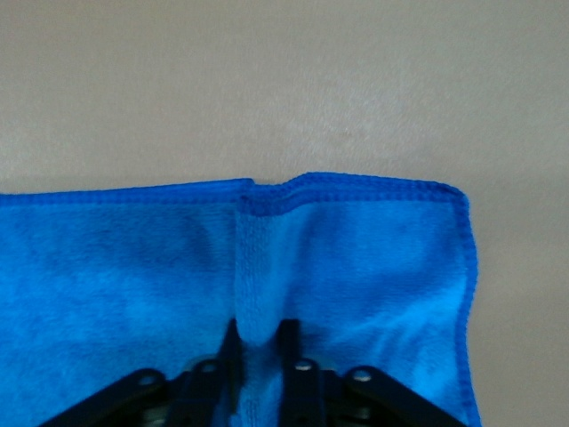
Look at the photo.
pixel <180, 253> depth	0.145 metres.
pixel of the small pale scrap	Not in view.
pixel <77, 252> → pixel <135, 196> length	0.034 metres.
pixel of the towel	<373, 258>
